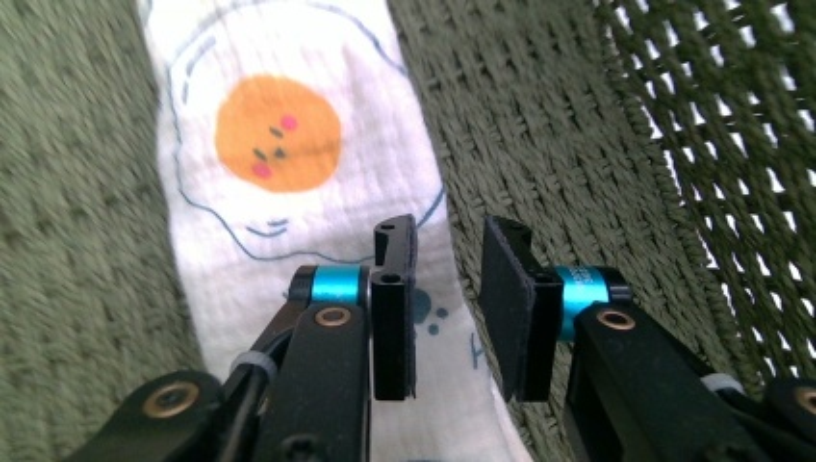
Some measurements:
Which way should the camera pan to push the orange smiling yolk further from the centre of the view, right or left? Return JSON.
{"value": "right"}
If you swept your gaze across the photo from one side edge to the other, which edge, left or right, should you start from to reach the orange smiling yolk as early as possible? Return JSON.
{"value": "left"}
